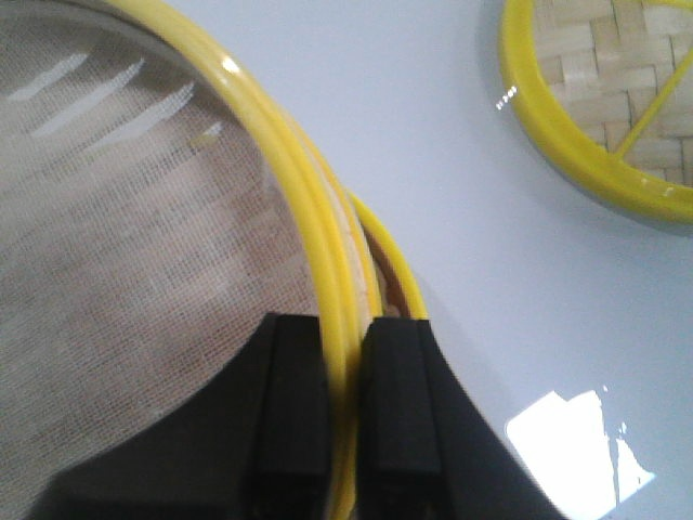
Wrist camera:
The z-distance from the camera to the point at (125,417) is 15.6 centimetres.
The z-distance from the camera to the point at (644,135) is 28.2 centimetres.
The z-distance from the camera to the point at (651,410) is 27.3 centimetres.
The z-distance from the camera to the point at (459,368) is 27.6 centimetres.
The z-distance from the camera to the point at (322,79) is 31.6 centimetres.
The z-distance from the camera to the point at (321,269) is 10.5 centimetres.
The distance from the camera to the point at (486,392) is 27.3 centimetres.
